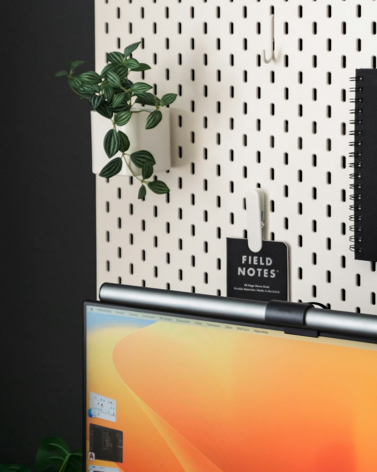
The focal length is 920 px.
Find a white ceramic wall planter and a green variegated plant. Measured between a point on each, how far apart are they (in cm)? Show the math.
White ceramic wall planter: at (135, 139), depth ≈ 120.1 cm
Green variegated plant: at (121, 111), depth ≈ 117.7 cm
Difference in the image plane ≈ 3.6 cm
Depth difference = 120.1 - 117.7 = 2.4 cm
Distance = √(difference in the image plane² + depth difference²) = √(3.6² + 2.4²) = 4.3 cm
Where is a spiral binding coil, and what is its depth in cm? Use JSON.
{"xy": [355, 164], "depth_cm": 113.1}
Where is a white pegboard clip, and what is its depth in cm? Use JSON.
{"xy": [255, 219], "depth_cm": 120.7}
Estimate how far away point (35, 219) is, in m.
1.54
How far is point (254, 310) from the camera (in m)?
0.96
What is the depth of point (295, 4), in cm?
116.6
